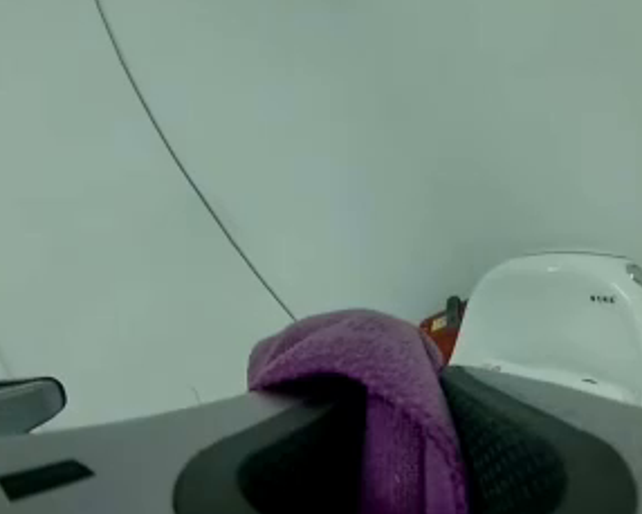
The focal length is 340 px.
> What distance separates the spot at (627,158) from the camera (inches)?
roughly 20.2 inches
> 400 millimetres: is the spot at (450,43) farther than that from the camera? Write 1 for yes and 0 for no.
1
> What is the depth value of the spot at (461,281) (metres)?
roughly 1.237 metres
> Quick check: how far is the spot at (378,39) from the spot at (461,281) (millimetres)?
roughly 956 millimetres
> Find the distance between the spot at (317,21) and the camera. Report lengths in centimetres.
roughly 107.1 centimetres
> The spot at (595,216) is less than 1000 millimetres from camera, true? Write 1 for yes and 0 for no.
1
